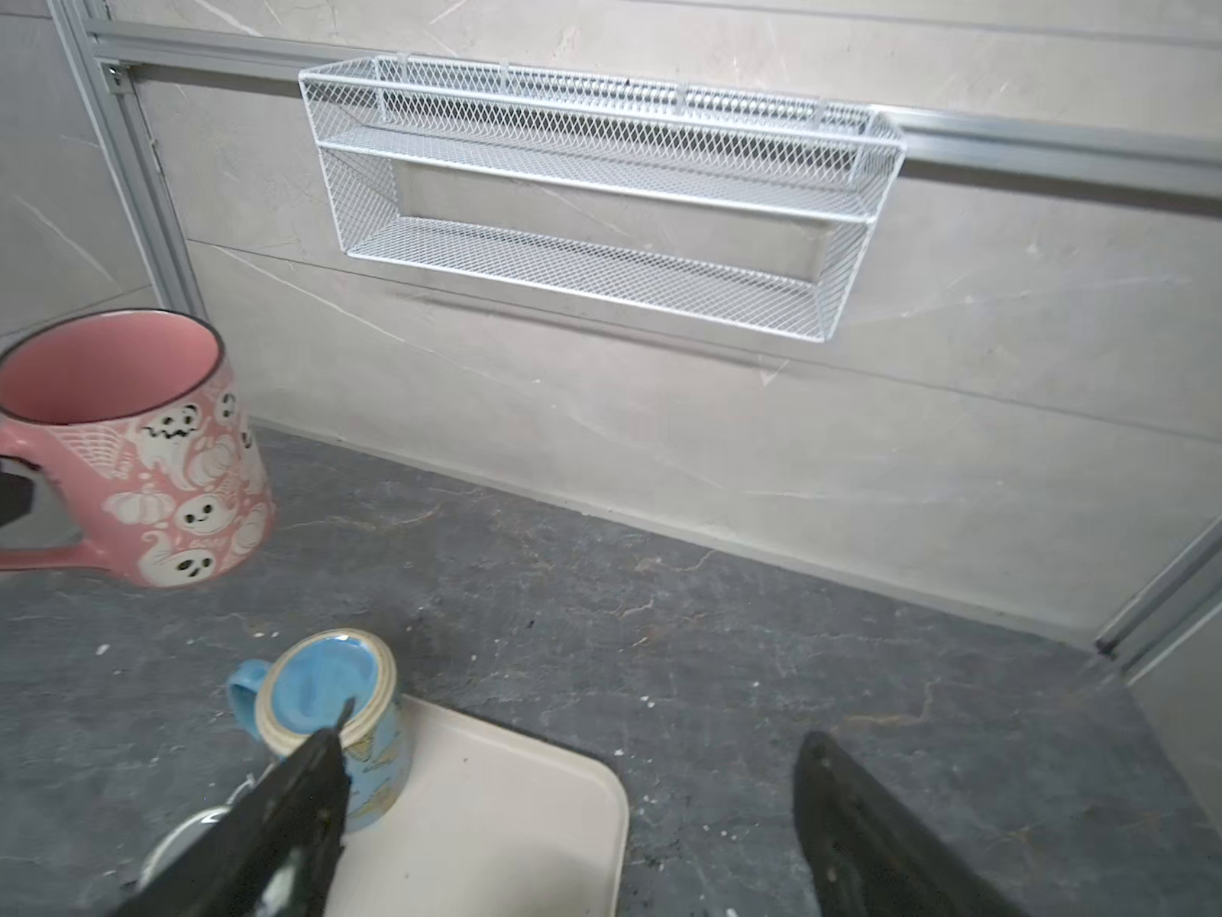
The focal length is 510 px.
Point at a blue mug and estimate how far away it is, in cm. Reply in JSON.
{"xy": [287, 698], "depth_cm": 32.5}
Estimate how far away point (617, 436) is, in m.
0.63
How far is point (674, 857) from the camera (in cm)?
37.7
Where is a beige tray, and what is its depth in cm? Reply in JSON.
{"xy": [501, 835], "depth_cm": 37.6}
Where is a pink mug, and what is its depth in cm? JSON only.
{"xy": [114, 399], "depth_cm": 27.1}
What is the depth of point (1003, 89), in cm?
38.1
